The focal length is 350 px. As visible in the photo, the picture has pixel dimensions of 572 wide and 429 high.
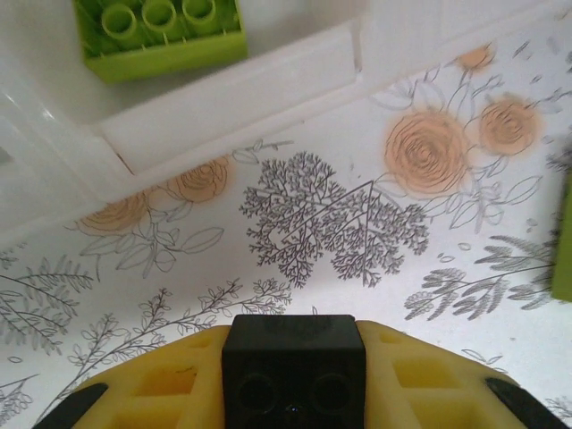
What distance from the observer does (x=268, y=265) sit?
0.157 m

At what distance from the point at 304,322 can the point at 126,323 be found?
0.343 ft

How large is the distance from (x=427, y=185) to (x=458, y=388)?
11.5 centimetres

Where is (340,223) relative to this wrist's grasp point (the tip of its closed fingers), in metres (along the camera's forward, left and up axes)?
(0.065, -0.022, 0.030)

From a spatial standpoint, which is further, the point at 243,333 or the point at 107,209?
the point at 107,209

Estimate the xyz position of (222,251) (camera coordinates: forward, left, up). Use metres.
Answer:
(0.157, 0.030, -0.016)

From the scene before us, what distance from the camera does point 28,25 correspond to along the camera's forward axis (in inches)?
4.08

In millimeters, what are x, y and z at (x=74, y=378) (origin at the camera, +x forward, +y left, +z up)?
(151, 94, -72)

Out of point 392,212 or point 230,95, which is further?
point 392,212

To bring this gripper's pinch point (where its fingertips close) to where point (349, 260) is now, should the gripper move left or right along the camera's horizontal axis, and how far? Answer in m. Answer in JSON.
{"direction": "right", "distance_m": 0.025}

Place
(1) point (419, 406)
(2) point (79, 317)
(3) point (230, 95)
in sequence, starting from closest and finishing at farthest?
(1) point (419, 406), (3) point (230, 95), (2) point (79, 317)

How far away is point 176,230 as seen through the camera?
0.514 feet

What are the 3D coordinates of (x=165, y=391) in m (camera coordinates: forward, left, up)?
(0.074, 0.026, -0.038)

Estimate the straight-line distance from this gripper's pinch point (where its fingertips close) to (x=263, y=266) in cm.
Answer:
6.5

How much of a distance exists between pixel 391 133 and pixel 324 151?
3.2cm

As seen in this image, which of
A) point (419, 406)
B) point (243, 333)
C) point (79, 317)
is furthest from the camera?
point (79, 317)

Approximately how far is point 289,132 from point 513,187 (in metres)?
0.109

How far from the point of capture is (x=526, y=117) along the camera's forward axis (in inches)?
6.49

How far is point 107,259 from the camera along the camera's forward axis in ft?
0.508

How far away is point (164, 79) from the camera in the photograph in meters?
0.157

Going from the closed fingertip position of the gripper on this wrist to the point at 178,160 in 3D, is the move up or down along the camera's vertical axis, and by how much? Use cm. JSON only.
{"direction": "up", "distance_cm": 5.4}

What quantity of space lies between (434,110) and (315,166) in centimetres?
6.3

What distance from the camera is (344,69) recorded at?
12.5 centimetres

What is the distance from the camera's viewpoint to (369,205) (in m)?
0.160

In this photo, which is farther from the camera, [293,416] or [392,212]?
[392,212]

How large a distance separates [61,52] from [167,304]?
105mm

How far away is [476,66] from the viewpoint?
0.544 ft
